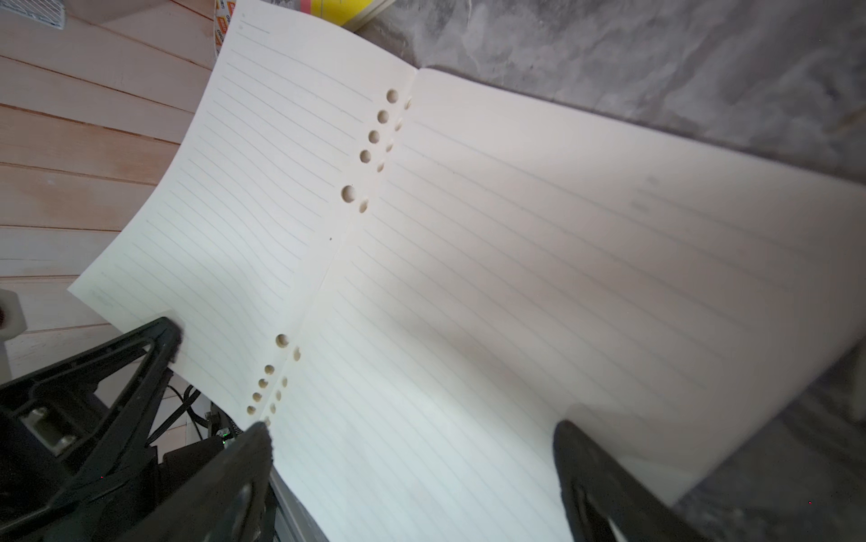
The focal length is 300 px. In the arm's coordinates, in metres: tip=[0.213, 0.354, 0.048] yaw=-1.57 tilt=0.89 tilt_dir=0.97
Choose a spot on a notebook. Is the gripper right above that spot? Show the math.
Notebook: at (437, 262)
Going straight down, the gripper lands at: (474, 409)
Error right in the picture ~ -0.016 m
Error up in the picture ~ 0.053 m
Picture right, in the arm's axes = (cos(yaw), sin(yaw)) = (cos(-1.57), sin(-1.57)) = (0.001, -1.000)
Picture up, in the arm's axes = (-sin(yaw), cos(yaw)) = (1.000, 0.001)
Move = error right * picture right + error up * picture up = -0.016 * (0.001, -1.000) + 0.053 * (1.000, 0.001) = (0.053, 0.016) m
Goal = tip + move = (0.213, 0.354) + (0.053, 0.016) = (0.266, 0.370) m
Length of the move = sqrt(0.053**2 + 0.016**2) = 0.055 m
Lined up (within 0.02 m)? 0.055 >= 0.02, so no
